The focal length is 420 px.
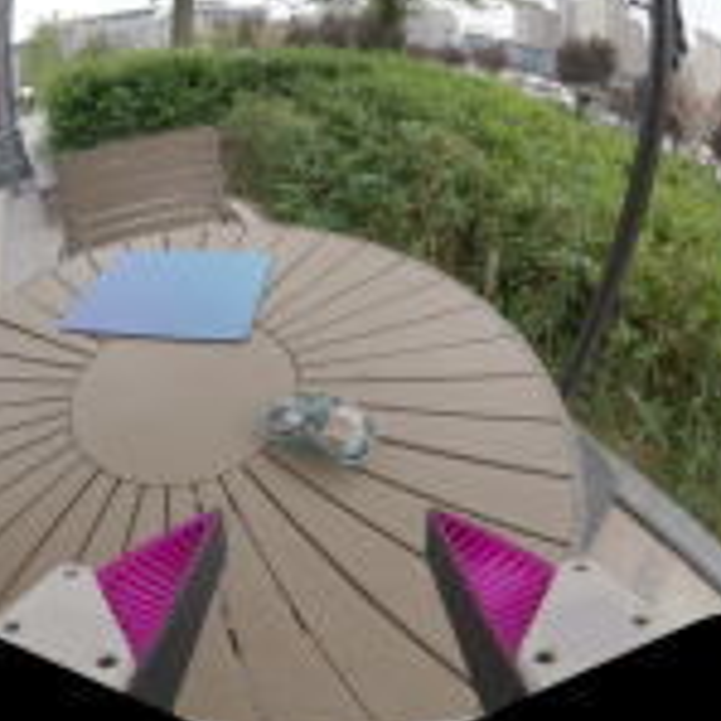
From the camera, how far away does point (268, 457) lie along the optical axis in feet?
1.151

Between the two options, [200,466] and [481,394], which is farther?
[481,394]

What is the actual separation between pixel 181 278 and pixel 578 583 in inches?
22.79

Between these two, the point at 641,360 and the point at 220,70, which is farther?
the point at 220,70

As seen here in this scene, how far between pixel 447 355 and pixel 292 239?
34.5 cm

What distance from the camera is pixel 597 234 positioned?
1332 millimetres

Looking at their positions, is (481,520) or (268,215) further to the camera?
(268,215)

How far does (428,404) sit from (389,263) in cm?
28.8

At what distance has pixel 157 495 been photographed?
0.304 m

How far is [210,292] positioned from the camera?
524 mm

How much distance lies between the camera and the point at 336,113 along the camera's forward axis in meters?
2.482

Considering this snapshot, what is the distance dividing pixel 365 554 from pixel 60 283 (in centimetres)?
58.1

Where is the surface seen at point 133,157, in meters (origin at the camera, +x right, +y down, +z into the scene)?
(-0.622, -0.569, 0.954)

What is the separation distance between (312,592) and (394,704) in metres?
0.103

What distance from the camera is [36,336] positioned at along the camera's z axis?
42.6 centimetres

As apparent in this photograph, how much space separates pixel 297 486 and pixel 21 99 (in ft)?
19.108

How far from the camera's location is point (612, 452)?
136.5 centimetres

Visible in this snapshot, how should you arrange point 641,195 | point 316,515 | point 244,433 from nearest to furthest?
point 316,515
point 244,433
point 641,195

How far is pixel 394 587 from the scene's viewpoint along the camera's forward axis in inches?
10.76

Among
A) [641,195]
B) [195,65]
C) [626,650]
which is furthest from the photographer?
[195,65]

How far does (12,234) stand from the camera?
2.306 meters

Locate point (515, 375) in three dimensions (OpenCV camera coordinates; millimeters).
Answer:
(178, 17, 464)

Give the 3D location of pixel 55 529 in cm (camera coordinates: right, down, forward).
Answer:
(-24.5, 14.1, 25.7)
